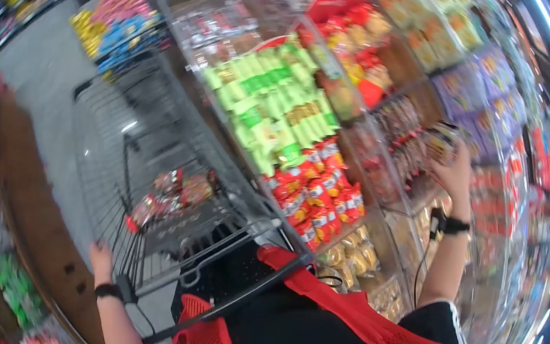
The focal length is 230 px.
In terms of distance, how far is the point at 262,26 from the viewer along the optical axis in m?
0.701

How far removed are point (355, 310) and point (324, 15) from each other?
2.334 ft

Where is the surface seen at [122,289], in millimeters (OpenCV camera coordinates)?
(-328, 263, 365)

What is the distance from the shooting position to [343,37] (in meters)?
0.520

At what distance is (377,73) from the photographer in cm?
57.6

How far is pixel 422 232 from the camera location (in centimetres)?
56.2

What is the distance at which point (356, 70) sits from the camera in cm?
51.7

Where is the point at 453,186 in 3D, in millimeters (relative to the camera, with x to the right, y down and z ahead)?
(365, 32, 353)

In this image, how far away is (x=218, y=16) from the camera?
0.652 m

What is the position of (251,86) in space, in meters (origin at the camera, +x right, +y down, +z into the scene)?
(-0.057, -0.221, 0.554)

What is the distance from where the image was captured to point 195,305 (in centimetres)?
42.8

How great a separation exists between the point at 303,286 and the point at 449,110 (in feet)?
2.127

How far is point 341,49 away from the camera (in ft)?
1.646

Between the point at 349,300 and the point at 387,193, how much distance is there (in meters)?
0.410

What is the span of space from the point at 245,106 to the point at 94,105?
685mm

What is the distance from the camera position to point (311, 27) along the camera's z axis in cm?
48.5

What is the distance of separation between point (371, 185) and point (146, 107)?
4.044 ft
